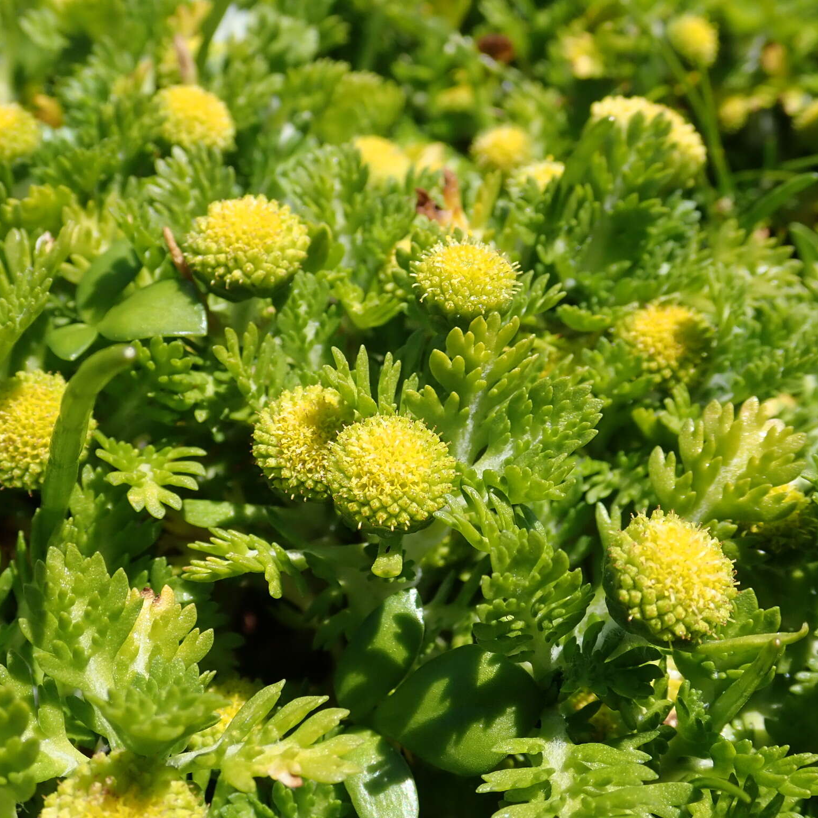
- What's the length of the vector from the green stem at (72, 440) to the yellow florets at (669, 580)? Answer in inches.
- Roughly 1.5 in.
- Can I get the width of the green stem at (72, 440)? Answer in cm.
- Roughly 0.2 cm.
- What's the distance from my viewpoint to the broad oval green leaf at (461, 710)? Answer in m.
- Roughly 0.087 m.
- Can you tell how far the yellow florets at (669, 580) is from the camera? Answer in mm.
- Roughly 81 mm.
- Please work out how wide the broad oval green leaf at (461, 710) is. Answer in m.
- Roughly 0.008 m.
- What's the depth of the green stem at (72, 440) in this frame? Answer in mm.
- Roughly 87 mm.
